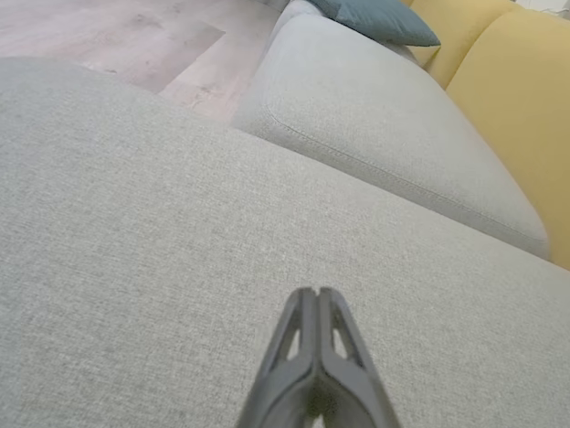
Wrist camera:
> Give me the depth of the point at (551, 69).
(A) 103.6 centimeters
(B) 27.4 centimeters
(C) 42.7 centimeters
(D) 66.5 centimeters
A
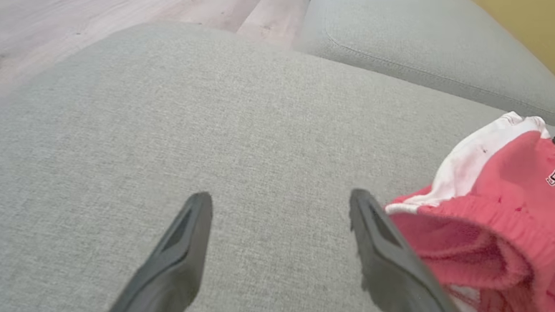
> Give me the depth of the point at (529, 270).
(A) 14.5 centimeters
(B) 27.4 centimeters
A
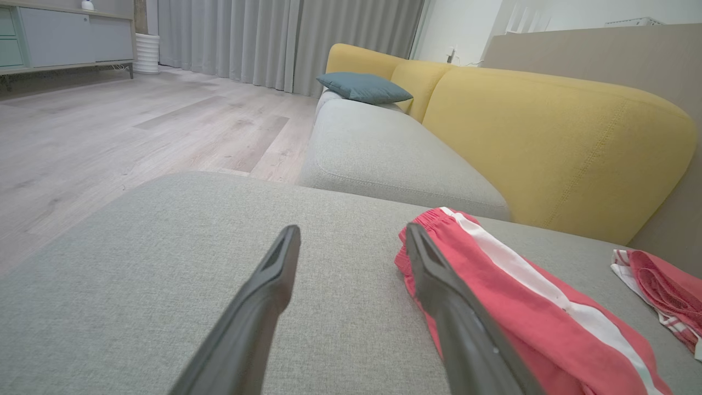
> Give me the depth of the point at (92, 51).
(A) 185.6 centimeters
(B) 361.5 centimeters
A
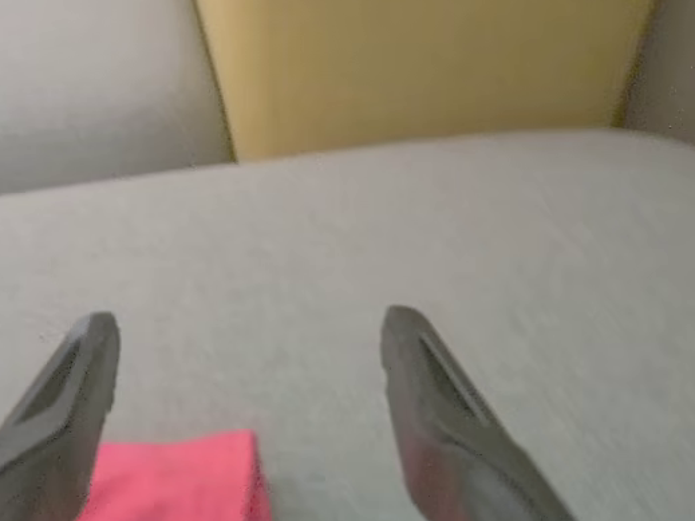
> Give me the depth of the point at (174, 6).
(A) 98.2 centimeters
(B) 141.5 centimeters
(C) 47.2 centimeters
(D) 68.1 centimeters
D
